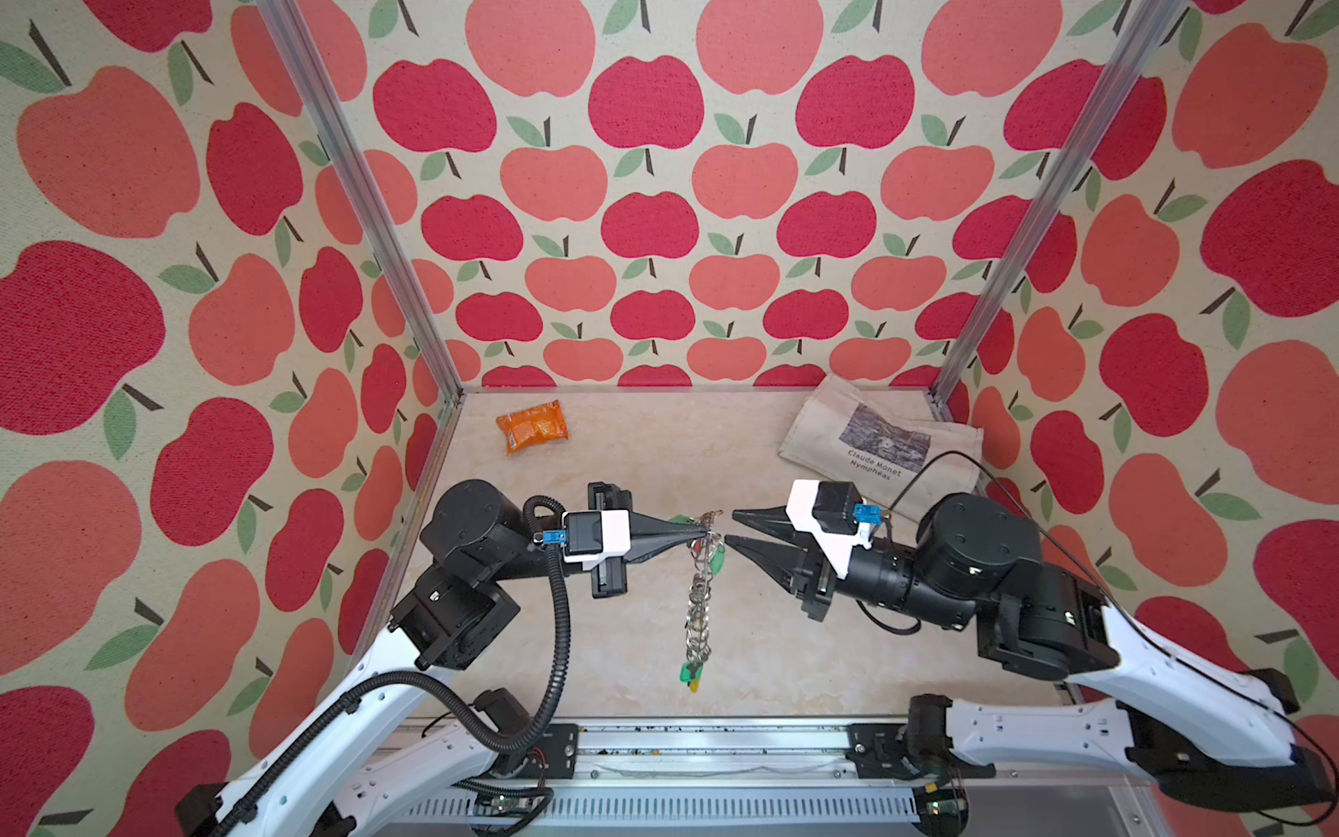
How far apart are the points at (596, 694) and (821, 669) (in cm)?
36.5
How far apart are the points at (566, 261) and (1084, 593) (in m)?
0.957
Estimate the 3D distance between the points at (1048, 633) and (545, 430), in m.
0.935
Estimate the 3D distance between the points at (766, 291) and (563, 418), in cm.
53.6
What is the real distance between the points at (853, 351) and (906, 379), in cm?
16.5
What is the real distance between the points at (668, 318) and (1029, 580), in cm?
90.3
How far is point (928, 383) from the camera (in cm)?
126.8
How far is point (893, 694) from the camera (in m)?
0.805
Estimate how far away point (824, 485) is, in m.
0.378
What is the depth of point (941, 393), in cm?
125.7
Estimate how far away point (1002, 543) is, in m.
0.346
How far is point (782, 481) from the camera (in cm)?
108.9
